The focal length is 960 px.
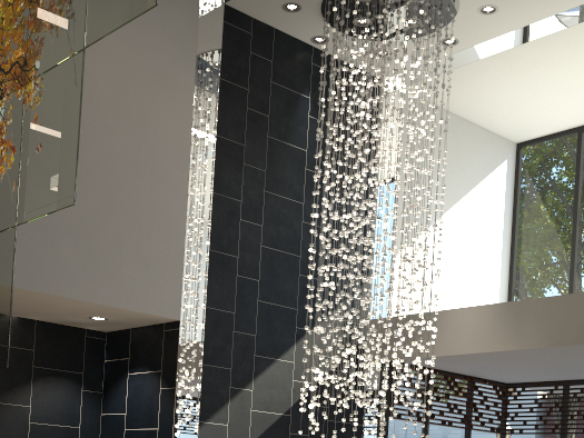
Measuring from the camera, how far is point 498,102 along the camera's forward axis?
12.2 metres

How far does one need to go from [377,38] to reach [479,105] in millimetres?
2872

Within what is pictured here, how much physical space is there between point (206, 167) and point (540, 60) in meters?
3.87

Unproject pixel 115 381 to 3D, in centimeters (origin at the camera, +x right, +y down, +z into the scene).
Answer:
(-181, 163, 974)

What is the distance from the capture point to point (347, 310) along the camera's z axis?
985cm

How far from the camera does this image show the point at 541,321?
31.8ft

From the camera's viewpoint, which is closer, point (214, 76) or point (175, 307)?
point (175, 307)

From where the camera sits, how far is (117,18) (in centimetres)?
357

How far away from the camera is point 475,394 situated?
39.2ft

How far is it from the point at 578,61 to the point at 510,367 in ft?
10.7

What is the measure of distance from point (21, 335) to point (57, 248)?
1.47 m

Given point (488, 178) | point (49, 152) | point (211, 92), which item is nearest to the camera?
point (49, 152)

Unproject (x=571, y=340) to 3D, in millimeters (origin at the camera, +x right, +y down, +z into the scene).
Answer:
(2672, 1162, 9403)

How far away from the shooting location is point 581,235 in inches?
486

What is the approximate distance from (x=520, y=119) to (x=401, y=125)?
3.65 meters

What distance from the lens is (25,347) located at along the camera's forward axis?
9.36m

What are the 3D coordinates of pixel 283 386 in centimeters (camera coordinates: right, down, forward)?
(-8, 170, 990)

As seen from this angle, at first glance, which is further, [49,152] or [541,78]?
[541,78]

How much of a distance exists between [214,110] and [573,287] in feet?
16.9

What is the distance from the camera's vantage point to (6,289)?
3.85 metres

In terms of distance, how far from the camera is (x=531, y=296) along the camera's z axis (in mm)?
12624

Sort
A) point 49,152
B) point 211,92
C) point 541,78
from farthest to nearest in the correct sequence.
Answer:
point 541,78 → point 211,92 → point 49,152

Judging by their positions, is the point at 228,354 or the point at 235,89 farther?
the point at 235,89
